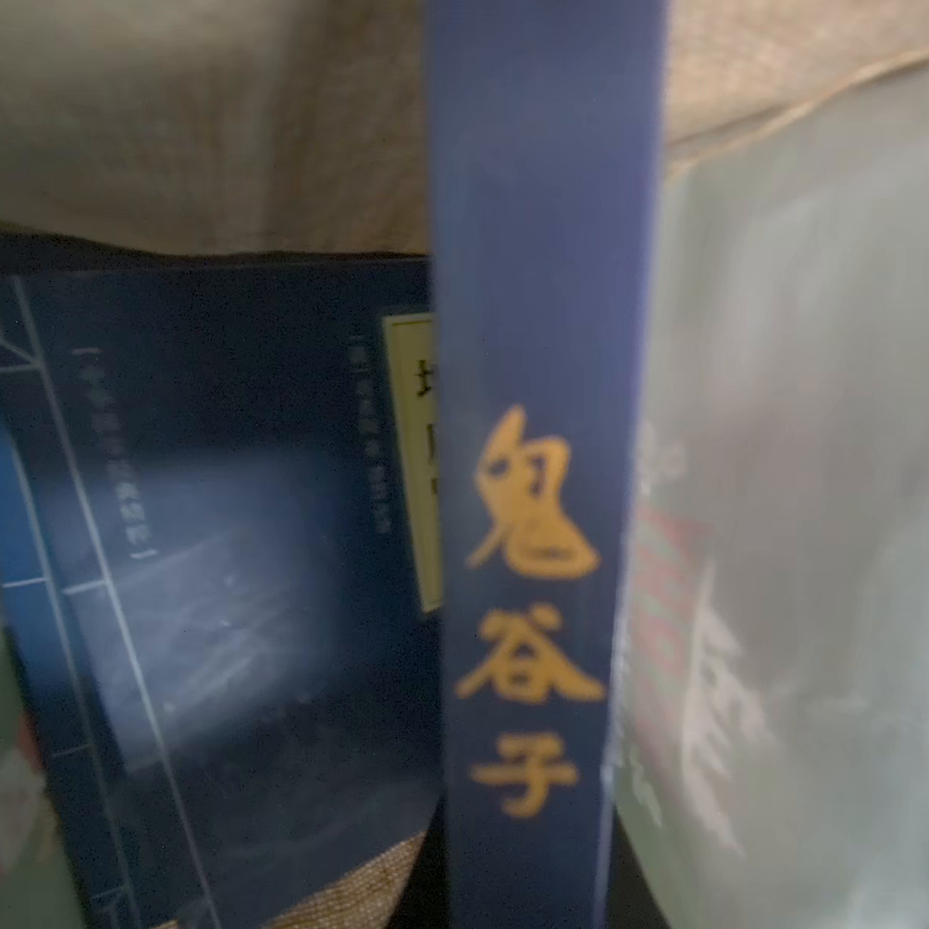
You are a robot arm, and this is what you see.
- Which way, right or left in the camera's view, would the blue book at (192, 414) move if kicked on the side turned toward the yellow label at (409, 330)?
A. left B. right
- A
- Is the gripper's horizontal pixel coordinate larger or smaller than the blue book at (192, 414)'s, when x is measured from the left edge of the camera image?
A. larger B. smaller
- A
